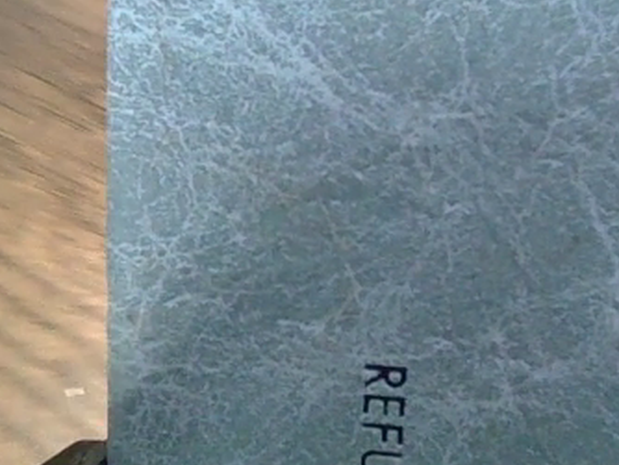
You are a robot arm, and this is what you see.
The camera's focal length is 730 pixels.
3D distance between pixel [488, 189] and pixel [388, 84] (inches)	0.6
the case at [417, 275] camera depth (inches)	2.9
pixel [488, 189] distance from lens (inches)	2.8
range pixel [366, 75] to the case at [417, 275] (inches)	0.8
pixel [310, 186] camera range (inches)	2.9
pixel [505, 91] camera range (inches)	2.7
depth at pixel [204, 360] (inches)	3.2
